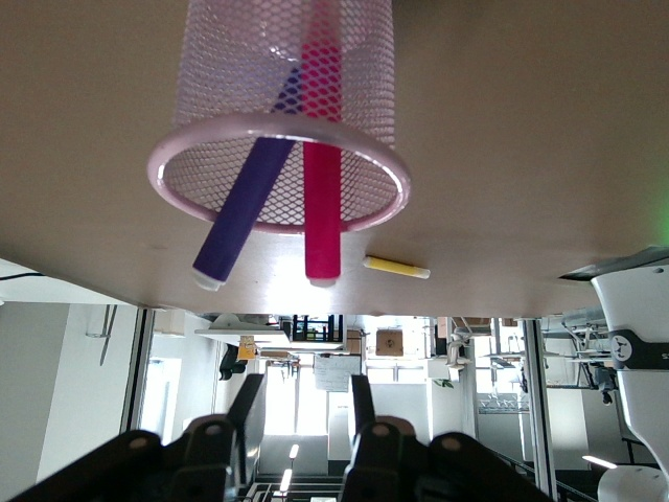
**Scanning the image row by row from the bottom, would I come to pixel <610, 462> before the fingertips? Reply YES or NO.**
YES

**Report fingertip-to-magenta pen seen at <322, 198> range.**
82 mm

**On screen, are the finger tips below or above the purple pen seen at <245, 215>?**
Below

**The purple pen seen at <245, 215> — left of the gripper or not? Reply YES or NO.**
YES

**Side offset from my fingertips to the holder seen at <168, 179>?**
47 mm left

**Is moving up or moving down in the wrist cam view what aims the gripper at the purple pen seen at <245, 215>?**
Up

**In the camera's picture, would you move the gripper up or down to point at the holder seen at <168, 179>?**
Up

